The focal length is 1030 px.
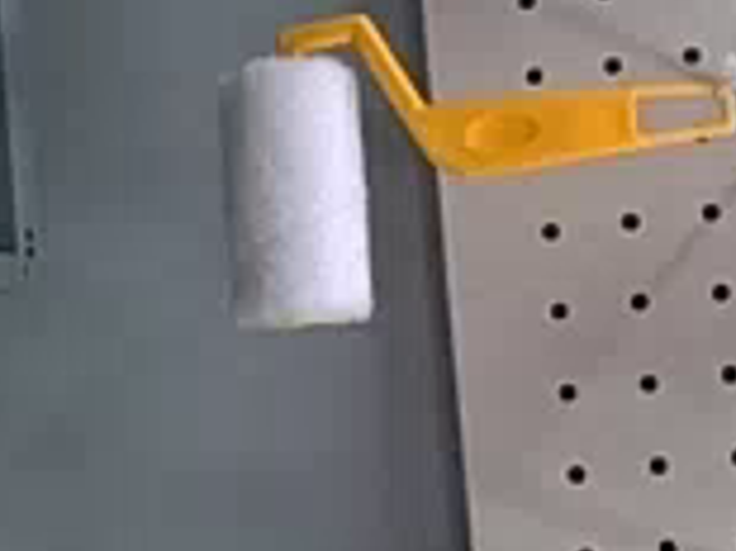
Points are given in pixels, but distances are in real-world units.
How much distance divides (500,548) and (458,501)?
34 millimetres

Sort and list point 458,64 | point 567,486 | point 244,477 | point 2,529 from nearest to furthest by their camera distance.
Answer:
point 567,486 → point 458,64 → point 244,477 → point 2,529

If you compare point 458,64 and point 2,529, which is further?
point 2,529

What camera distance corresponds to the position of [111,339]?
1.438ft

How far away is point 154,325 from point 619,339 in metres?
0.188

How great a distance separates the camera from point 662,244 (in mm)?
356

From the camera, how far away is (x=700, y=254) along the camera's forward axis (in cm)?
35.1

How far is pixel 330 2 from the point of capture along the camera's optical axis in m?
0.427

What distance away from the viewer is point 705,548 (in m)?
0.343

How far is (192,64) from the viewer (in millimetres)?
440

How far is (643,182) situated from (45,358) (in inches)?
9.87

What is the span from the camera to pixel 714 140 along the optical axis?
0.353m

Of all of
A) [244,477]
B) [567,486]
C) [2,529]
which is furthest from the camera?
[2,529]

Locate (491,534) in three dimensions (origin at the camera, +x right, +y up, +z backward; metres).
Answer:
(0.044, -0.092, -0.364)

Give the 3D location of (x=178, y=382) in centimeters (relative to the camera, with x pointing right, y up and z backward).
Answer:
(-7.3, -4.2, -42.9)

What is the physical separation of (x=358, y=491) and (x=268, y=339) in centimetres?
6.9

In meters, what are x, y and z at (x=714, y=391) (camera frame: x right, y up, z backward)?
(0.121, -0.041, -0.346)

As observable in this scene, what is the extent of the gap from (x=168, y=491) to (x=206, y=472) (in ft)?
0.056

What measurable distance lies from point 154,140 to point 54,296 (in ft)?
0.247

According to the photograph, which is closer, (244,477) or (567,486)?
(567,486)

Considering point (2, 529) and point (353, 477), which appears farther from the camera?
point (2, 529)

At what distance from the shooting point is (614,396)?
1.167 ft

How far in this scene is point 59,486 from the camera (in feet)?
1.440
